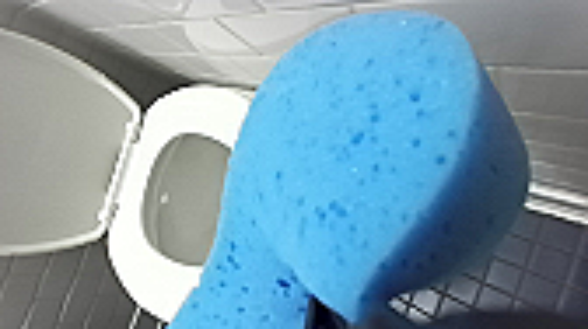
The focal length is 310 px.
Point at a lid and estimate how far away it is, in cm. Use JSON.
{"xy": [68, 113], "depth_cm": 56.9}
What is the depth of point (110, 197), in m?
0.601
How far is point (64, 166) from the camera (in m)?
0.570
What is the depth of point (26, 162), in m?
0.538
